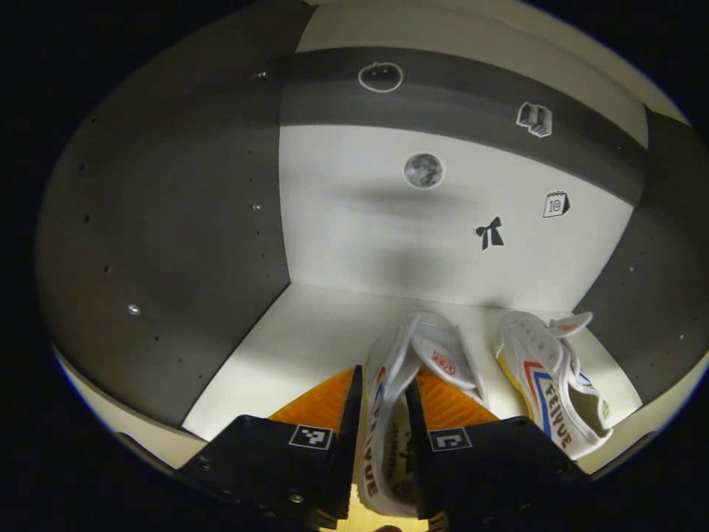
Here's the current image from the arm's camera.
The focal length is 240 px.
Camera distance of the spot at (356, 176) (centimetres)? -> Approx. 22.0 centimeters.
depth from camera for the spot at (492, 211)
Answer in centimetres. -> Approx. 21.4 centimeters.
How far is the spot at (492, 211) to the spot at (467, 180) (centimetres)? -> Approx. 5.0 centimeters.
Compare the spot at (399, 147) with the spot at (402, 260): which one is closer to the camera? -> The spot at (399, 147).
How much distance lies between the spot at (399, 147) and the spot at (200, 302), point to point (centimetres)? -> Approx. 22.3 centimeters.
